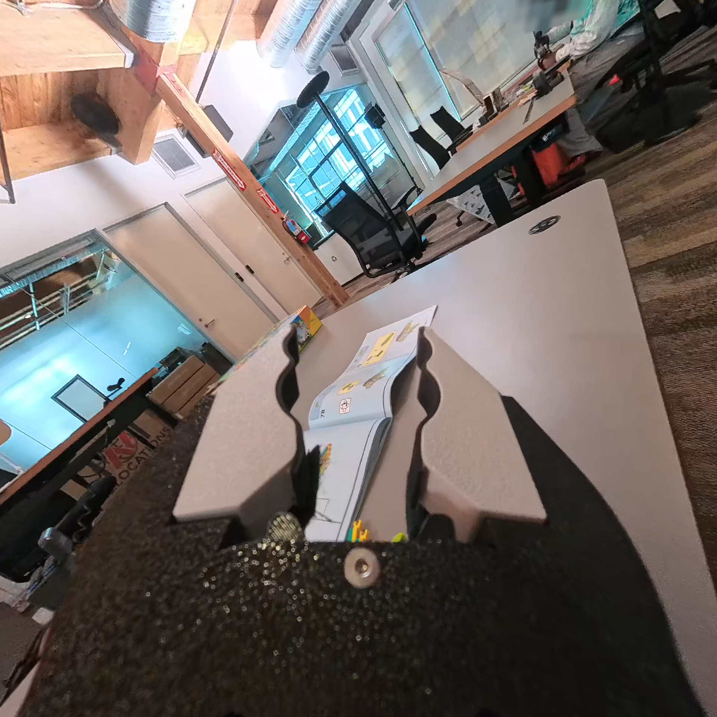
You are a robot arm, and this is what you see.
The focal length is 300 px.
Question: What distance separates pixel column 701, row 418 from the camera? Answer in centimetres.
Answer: 70.6cm, roughly.

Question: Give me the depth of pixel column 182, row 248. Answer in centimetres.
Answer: That's 406.9cm.

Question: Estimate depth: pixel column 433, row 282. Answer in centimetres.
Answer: Around 47.0cm.

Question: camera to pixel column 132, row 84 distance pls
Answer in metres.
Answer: 3.075m, roughly.

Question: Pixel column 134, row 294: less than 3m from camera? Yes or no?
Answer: no

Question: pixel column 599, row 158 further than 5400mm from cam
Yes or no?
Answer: no

